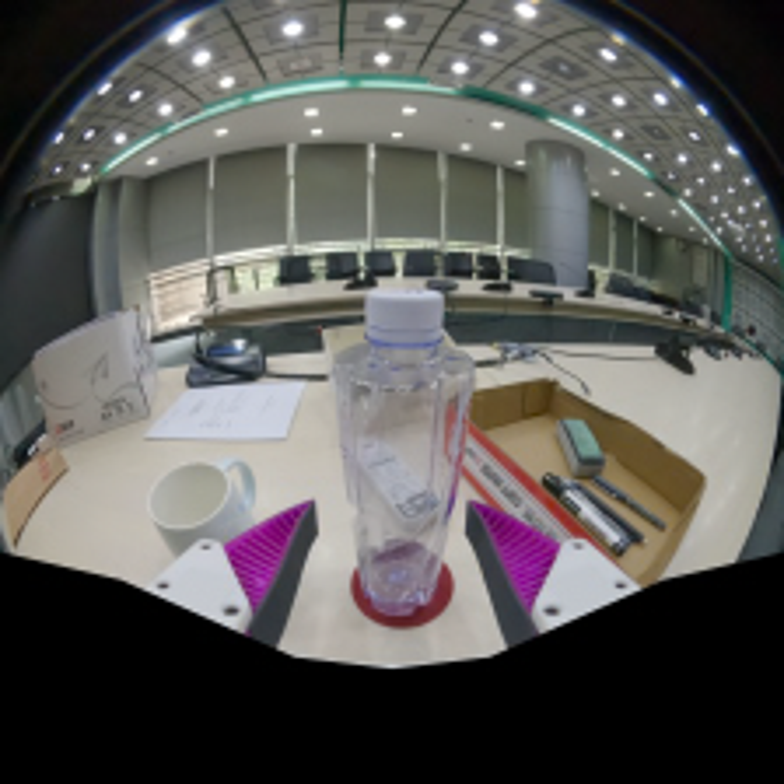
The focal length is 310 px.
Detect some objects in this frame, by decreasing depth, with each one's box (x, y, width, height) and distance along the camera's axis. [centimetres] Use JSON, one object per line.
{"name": "black office chair", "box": [476, 256, 24, 24], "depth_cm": 539.5}
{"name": "black office chair", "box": [444, 252, 28, 28], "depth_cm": 502.1}
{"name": "black office chair", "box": [364, 252, 32, 24], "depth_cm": 476.1}
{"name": "black office chair", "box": [402, 248, 32, 28], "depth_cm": 457.2}
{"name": "black office chair", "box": [326, 252, 34, 28], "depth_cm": 437.8}
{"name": "black office chair", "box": [276, 256, 36, 28], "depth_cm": 410.6}
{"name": "black office chair", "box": [508, 256, 48, 28], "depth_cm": 304.7}
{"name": "black office chair", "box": [606, 273, 28, 25], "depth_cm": 292.1}
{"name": "white paper sheet", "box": [147, 382, 157, 59], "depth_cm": 50.2}
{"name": "green eraser", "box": [556, 420, 50, 56], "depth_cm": 35.6}
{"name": "black pen", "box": [592, 476, 73, 52], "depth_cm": 29.4}
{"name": "black pen", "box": [567, 480, 81, 66], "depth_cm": 26.5}
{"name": "black marker", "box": [542, 472, 88, 84], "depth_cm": 23.8}
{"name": "white mug", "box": [147, 458, 109, 98], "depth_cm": 22.8}
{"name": "red round coaster", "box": [350, 564, 105, 62], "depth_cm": 22.0}
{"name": "clear plastic bottle", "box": [332, 290, 140, 326], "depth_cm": 10.8}

